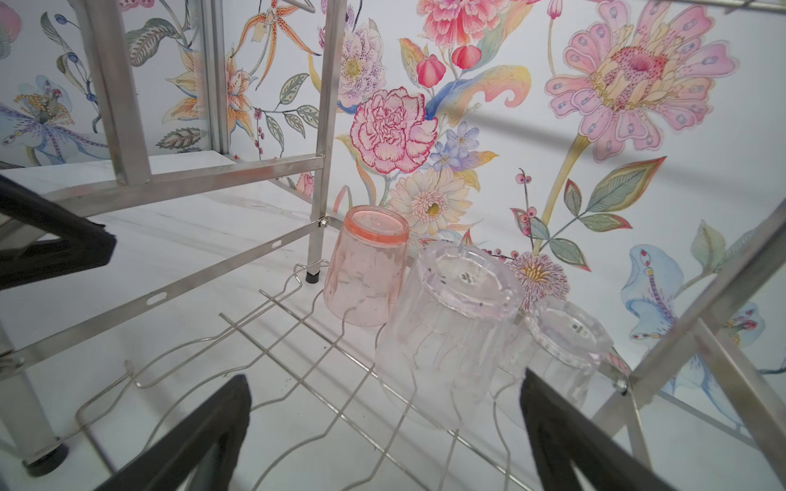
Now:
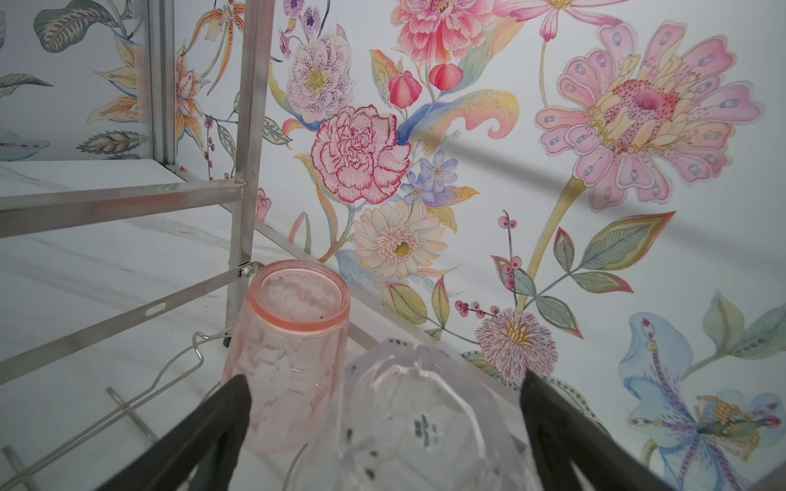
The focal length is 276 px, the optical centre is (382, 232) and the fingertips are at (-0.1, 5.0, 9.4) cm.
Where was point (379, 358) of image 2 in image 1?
[435, 248]
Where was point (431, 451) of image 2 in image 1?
[472, 284]
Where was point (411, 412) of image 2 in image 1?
[458, 271]
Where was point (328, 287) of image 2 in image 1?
[392, 221]
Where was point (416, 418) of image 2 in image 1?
[462, 273]
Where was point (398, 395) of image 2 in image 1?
[449, 266]
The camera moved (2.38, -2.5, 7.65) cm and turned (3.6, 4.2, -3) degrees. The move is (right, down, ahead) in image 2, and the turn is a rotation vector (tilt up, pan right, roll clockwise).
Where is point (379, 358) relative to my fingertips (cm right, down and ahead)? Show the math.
Same point in image 1: (435, 248)
Lens distortion: small
With the camera's turn undone = (435, 248) rotated by (-3.6, -4.2, 3) degrees = (413, 267)
Parallax in y = 267 − 358 = -91 px
Pixels from centre = 267 − 232 = 35 px
Depth = (focal length × move down − pixels from centre × move ahead) ÷ parallax = (276 × (-2.5) − 35 × 7.65) ÷ (-91) = (-690 − 267.75) ÷ (-91) = -957.75 ÷ (-91) = 10.5 cm
Right of the camera ≈ -0.1 cm
Down from the camera ≈ 4.5 cm
From the fingertips = (right, down, depth) − fingertips = (-0.1, 4.5, 10.5) − (-0.1, 5.0, 9.4) = (0.0, -0.5, 1.1) cm
Is that point where the fingertips would close? maybe
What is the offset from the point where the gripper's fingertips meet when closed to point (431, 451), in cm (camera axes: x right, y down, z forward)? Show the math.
Same point in image 1: (472, 284)
Lens distortion: small
With the camera's turn undone = (472, 284) rotated by (-3.6, -4.2, 3) degrees = (448, 305)
Parallax in y = 305 − 451 = -146 px
Pixels from centre = 305 − 232 = 73 px
Depth = (focal length × move down − pixels from centre × move ahead) ÷ parallax = (276 × (-2.5) − 73 × 7.65) ÷ (-146) = (-690 − 558.45) ÷ (-146) = -1248.45 ÷ (-146) = 8.6 cm
Right of the camera ≈ 1.5 cm
Down from the camera ≈ 6.4 cm
From the fingertips = (right, down, depth) − fingertips = (1.5, 6.4, 8.6) − (-0.1, 5.0, 9.4) = (1.6, 1.4, -0.8) cm
Is that point where the fingertips would close? yes
